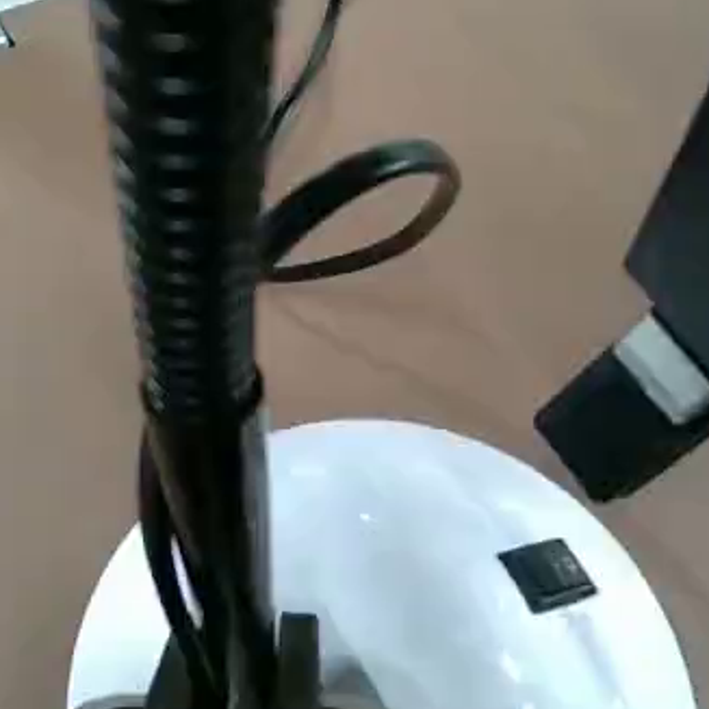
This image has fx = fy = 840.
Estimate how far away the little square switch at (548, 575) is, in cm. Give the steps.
Physical size ~ 1.6 cm
Edges: (530, 545), (568, 606)
Apparent size = sqrt((568 - 530)**2 + (606 - 545)**2) = 72 px
Depth = focal length * physical size / apparent size = 840 * 1.6 / 72 = 18.7 cm
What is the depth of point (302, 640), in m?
0.139
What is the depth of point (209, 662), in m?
0.123
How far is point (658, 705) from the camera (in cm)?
18.6
